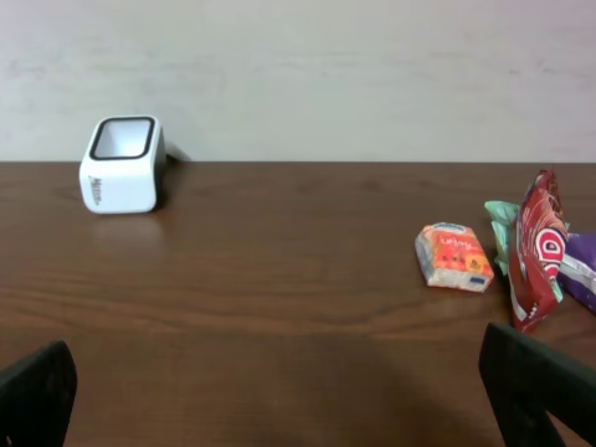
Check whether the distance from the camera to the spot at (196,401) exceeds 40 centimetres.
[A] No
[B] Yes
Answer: A
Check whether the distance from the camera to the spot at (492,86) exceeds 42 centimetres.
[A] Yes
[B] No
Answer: A
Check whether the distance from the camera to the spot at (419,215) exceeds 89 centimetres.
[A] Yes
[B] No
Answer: B
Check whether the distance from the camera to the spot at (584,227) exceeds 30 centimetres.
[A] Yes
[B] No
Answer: A
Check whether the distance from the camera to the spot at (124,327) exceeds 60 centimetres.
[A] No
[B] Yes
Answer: A
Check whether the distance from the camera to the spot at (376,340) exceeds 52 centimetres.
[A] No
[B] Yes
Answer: A
